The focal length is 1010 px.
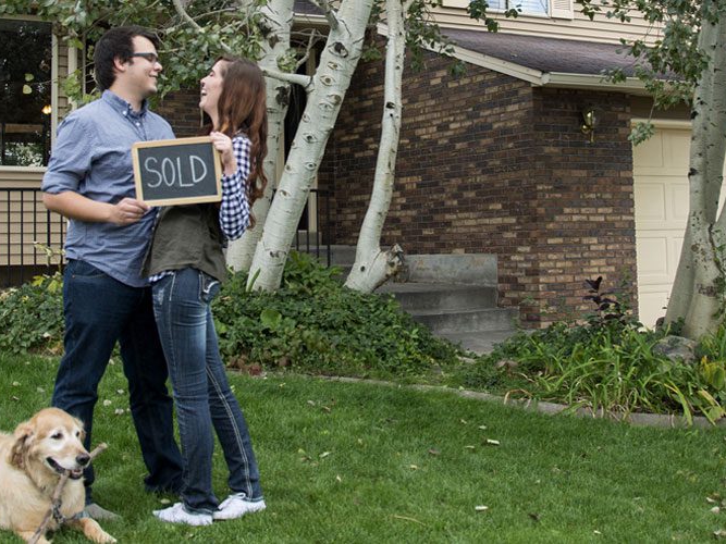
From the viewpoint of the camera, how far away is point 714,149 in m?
6.87

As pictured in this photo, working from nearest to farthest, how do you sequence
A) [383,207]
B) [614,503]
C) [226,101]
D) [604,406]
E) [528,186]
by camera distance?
[226,101] → [614,503] → [604,406] → [383,207] → [528,186]

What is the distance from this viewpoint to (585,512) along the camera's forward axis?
3799 millimetres

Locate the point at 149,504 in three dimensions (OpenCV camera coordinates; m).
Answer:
(-0.78, 0.85, 3.70)

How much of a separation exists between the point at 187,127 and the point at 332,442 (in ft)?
22.5

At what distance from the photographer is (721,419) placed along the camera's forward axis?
5.43m

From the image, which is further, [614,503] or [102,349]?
[614,503]

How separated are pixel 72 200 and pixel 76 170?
11 cm

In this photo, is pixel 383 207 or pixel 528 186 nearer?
pixel 383 207

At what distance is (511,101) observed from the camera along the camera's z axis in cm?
959

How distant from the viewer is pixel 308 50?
835 centimetres

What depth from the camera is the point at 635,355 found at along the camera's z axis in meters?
5.87

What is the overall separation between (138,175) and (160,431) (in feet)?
3.57

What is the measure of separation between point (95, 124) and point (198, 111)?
7.99 metres

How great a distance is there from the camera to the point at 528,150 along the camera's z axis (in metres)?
9.45

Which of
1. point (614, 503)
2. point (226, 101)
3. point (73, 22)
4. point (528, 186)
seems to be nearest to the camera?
point (226, 101)

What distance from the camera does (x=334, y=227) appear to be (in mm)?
11645

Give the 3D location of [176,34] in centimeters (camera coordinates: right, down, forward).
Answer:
(-132, -168, 715)

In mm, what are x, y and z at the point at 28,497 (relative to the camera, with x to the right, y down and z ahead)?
(-1043, 705, 3146)

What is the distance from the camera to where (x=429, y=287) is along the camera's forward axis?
981cm

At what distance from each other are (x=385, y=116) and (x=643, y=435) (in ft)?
11.9

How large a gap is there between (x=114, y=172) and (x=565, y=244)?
6884 mm

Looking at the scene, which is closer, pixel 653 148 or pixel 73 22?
pixel 73 22
